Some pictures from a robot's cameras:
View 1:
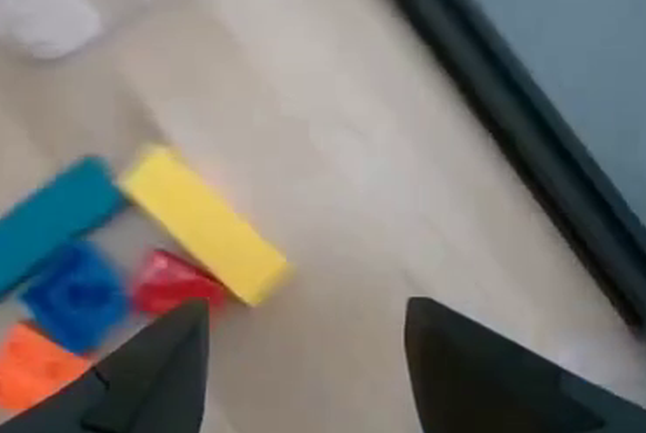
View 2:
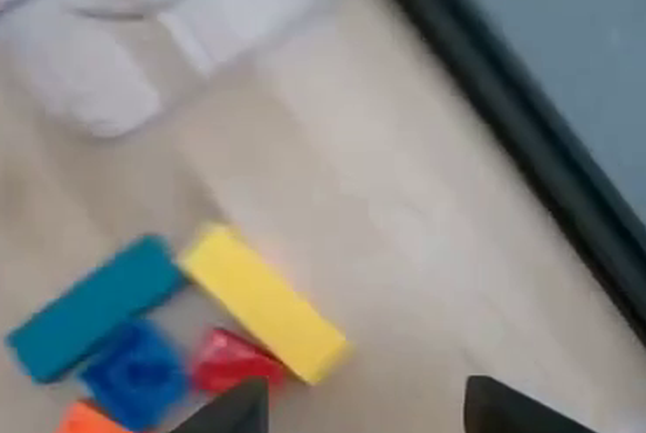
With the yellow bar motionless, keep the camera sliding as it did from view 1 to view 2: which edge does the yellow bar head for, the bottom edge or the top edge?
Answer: the bottom edge
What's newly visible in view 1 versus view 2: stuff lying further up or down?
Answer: down
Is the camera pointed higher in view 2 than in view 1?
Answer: yes
